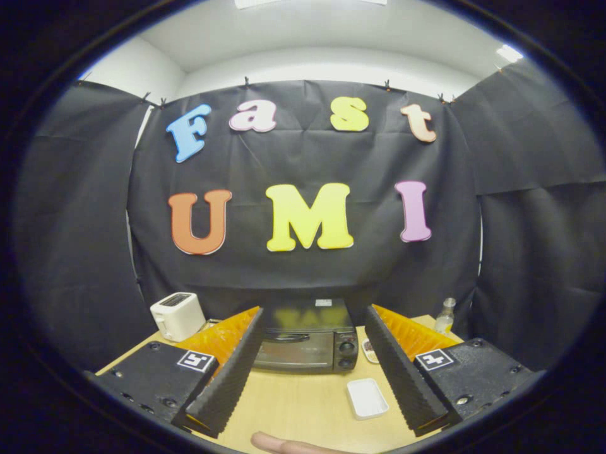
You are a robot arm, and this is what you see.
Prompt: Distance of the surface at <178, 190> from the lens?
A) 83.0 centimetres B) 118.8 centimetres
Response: A

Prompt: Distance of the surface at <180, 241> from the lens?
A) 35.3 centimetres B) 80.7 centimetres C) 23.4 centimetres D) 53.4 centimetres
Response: B

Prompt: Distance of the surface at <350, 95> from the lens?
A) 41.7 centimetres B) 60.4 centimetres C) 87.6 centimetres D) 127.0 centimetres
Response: C

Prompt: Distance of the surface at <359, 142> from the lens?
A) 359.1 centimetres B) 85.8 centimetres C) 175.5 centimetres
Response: B

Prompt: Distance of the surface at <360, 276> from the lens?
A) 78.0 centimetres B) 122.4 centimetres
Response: A

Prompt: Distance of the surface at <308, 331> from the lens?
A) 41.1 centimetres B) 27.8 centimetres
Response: A

